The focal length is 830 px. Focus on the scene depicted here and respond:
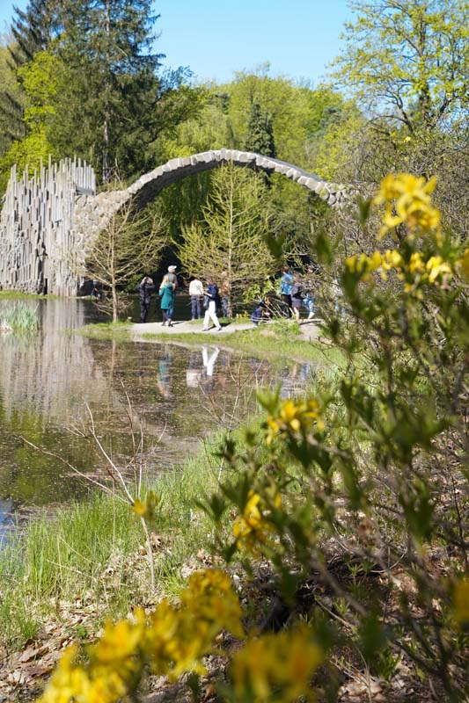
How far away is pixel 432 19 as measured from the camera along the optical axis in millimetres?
24031

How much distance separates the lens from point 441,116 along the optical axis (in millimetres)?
10016

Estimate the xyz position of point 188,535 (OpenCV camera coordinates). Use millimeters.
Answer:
(-246, 990, 4434)

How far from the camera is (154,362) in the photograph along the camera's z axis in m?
14.4

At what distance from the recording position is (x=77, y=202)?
3167 centimetres

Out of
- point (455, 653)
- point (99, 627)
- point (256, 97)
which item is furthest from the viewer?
point (256, 97)

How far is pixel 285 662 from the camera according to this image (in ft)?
2.91

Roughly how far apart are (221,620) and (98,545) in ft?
10.7

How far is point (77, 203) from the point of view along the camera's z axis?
104ft

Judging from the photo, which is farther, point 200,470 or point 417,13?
point 417,13

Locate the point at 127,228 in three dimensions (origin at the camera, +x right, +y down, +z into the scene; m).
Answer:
(-2.83, -3.23, 21.75)

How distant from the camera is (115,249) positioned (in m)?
23.2

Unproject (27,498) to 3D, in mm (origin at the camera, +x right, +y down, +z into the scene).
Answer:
(-1463, 1043, 5844)

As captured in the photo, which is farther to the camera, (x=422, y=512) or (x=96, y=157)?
(x=96, y=157)

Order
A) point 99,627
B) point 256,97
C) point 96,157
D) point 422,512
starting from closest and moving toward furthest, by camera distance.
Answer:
point 422,512 < point 99,627 < point 96,157 < point 256,97

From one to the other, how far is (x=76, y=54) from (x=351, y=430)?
4430 centimetres

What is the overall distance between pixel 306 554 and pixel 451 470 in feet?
7.30

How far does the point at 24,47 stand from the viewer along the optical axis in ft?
171

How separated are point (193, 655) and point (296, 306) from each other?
21.2 m

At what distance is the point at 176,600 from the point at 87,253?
26.3m

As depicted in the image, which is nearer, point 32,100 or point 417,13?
point 417,13

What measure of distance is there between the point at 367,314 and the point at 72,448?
6107 millimetres

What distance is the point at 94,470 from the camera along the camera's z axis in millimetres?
6637
